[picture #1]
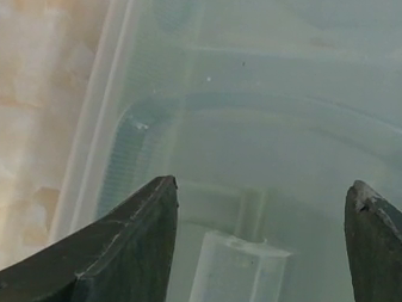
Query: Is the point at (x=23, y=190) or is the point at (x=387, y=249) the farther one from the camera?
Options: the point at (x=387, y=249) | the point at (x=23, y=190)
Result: the point at (x=23, y=190)
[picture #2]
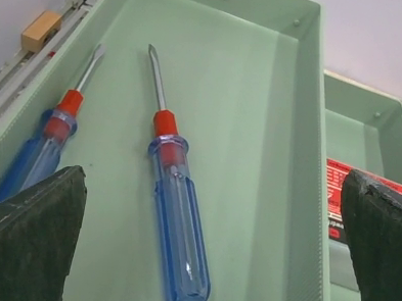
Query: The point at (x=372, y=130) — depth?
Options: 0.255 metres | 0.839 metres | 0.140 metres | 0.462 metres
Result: 0.462 metres
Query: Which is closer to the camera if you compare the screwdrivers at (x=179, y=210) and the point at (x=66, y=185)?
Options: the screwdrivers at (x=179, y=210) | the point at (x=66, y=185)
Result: the point at (x=66, y=185)
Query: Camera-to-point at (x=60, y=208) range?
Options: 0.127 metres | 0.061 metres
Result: 0.127 metres
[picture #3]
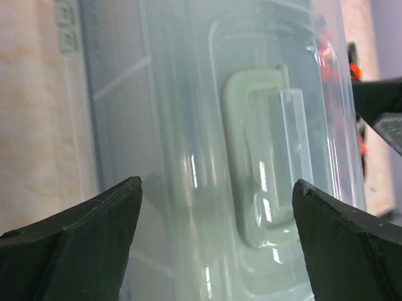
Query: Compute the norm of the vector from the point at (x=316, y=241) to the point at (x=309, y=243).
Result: 0.009 metres.
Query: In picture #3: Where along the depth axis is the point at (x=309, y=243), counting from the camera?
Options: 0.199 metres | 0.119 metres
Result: 0.119 metres
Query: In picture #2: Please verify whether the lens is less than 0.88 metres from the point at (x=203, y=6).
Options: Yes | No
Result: Yes
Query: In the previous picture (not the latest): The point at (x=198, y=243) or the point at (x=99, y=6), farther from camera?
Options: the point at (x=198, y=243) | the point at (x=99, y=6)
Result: the point at (x=99, y=6)
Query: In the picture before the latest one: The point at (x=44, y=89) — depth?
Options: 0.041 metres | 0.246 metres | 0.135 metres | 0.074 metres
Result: 0.246 metres
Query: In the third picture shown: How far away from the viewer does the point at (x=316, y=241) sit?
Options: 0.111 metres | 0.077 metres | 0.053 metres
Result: 0.111 metres
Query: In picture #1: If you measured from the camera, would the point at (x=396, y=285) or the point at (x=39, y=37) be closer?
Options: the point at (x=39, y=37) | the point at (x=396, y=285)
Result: the point at (x=396, y=285)
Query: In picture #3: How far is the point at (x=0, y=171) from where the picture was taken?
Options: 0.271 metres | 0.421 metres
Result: 0.271 metres
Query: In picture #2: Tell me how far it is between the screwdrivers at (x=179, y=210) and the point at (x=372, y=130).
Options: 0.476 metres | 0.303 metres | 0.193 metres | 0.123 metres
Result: 0.303 metres
